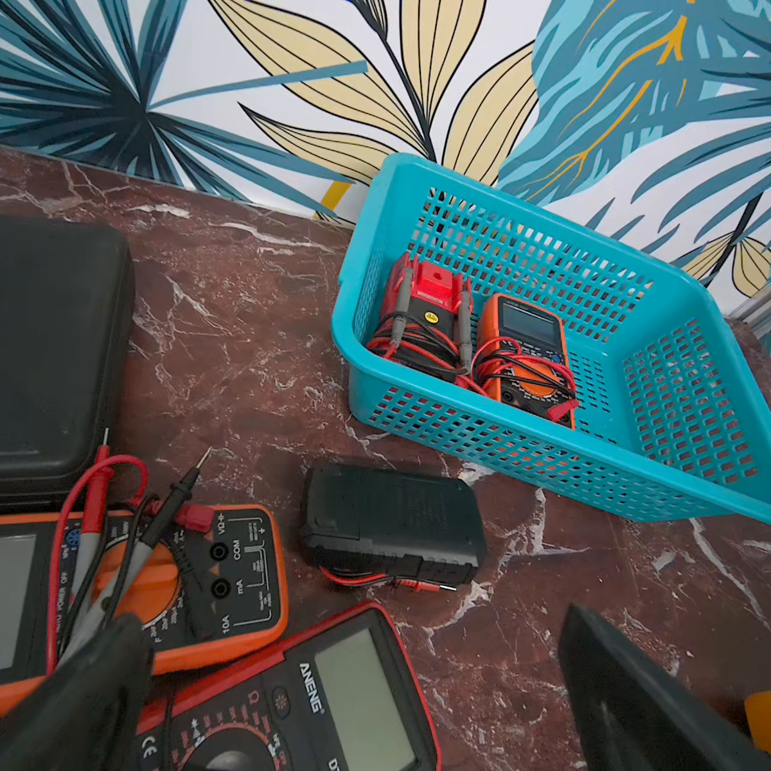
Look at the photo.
Scanning the camera image from right to left, does the orange multimeter located at (8, 602) show up later than the gripper? Return JSON.

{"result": "yes"}

Which sits closer to the frame's left border: the orange multimeter located at (8, 602) or the red-framed multimeter located at (326, 695)? Return JSON.

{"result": "the orange multimeter"}

